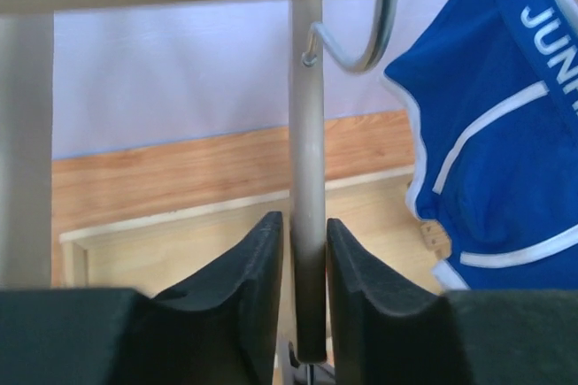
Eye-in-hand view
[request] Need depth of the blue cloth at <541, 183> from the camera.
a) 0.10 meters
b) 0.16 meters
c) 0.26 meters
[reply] c) 0.26 meters
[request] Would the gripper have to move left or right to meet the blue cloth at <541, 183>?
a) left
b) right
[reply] b) right
